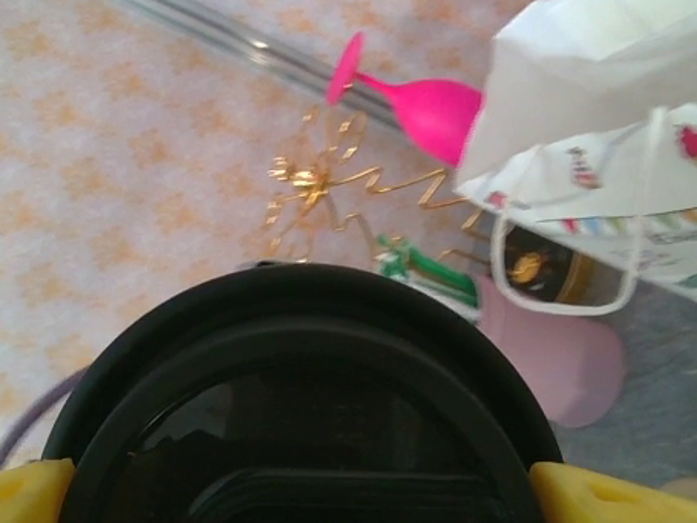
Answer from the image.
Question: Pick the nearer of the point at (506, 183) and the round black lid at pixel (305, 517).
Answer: The round black lid at pixel (305, 517) is nearer.

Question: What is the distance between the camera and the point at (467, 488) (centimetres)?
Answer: The camera is 8.3 centimetres from the point at (467, 488).

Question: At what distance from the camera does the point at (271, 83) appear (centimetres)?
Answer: Its depth is about 85.2 centimetres.

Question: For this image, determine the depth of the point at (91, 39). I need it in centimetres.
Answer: 76.0 centimetres, roughly.

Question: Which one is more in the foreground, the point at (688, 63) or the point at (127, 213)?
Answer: The point at (688, 63) is nearer the lens.

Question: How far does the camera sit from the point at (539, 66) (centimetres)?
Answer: Roughly 38.5 centimetres from the viewpoint.

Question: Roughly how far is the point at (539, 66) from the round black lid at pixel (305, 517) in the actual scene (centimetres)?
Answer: The distance is about 36.4 centimetres.

